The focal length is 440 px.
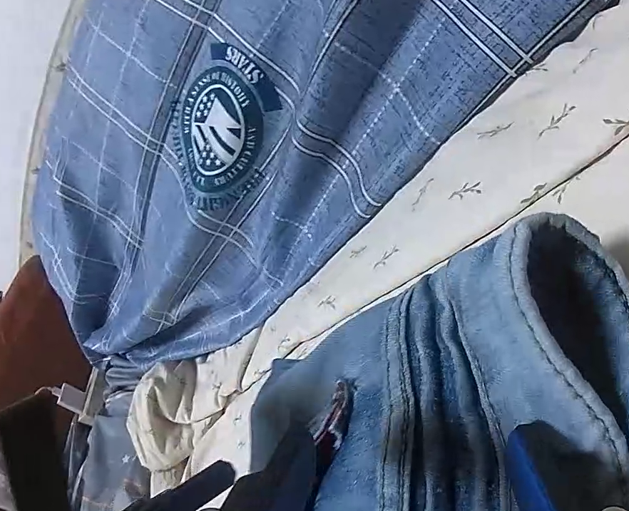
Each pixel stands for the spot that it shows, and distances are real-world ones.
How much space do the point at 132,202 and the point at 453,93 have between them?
0.421 meters

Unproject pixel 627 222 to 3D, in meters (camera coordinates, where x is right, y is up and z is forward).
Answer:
(0.114, 0.016, 0.133)

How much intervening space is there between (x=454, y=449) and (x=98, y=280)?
0.638 meters

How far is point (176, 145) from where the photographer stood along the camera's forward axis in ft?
1.495

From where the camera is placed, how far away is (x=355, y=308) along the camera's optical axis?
0.299 m

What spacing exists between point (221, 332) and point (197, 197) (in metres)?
0.180

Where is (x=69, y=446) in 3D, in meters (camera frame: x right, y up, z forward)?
(-0.471, -0.319, 0.660)

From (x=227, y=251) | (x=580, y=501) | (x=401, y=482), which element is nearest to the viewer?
(x=580, y=501)

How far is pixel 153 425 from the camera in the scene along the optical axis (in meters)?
0.500

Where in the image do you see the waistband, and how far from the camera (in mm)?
(585, 279), 109 mm

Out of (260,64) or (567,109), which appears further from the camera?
(260,64)

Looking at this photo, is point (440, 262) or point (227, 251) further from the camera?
point (227, 251)

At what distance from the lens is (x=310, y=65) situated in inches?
12.87

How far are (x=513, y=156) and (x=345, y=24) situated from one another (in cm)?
15.8

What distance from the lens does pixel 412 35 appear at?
0.286m

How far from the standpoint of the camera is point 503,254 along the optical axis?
4.57 inches

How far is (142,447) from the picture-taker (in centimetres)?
50.1

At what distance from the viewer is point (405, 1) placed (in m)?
0.274
